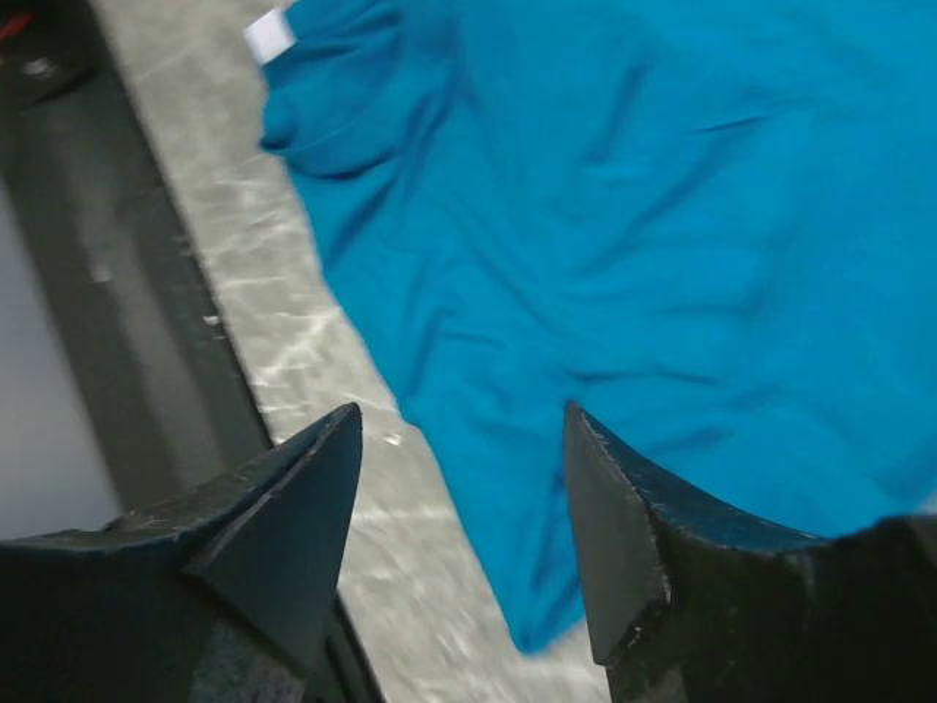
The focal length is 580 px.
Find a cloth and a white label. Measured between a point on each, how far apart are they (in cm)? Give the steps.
Cloth: at (652, 213), depth ~ 32.8 cm
White label: at (271, 35), depth ~ 35.2 cm
Gap in the image plane ~ 25.5 cm
Depth gap = 35.2 - 32.8 = 2.4 cm
Distance = sqrt(gap in the image plane**2 + depth gap**2) = sqrt(25.5**2 + 2.4**2) = 25.6 cm
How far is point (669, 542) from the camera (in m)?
0.066
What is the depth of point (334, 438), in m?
0.122
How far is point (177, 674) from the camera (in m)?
0.065
